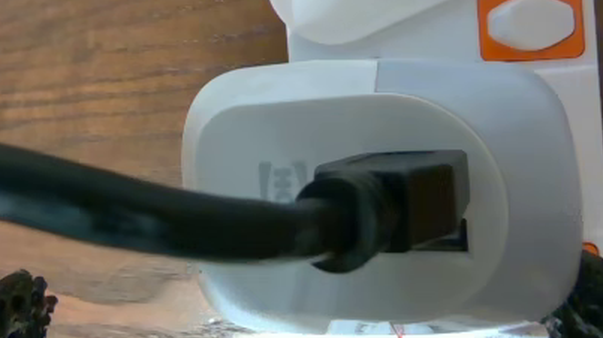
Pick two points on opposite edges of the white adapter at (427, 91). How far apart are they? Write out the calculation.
True size: about 8.1 cm
Endpoints: (200, 94), (598, 90)
Size in pixels = sqrt((598 - 200)^2 + (94 - 90)^2) = 398 px
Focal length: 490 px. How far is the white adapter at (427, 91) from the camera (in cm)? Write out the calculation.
Depth = focal length * true size / size in pixels = 490 * 8.1 / 398 = 10.0 cm
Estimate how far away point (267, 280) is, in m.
0.084
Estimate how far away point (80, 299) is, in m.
0.173
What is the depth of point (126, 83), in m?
0.164
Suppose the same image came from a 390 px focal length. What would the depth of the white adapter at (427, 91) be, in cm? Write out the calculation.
Depth = focal length * true size / size in pixels = 390 * 8.1 / 398 = 7.9 cm
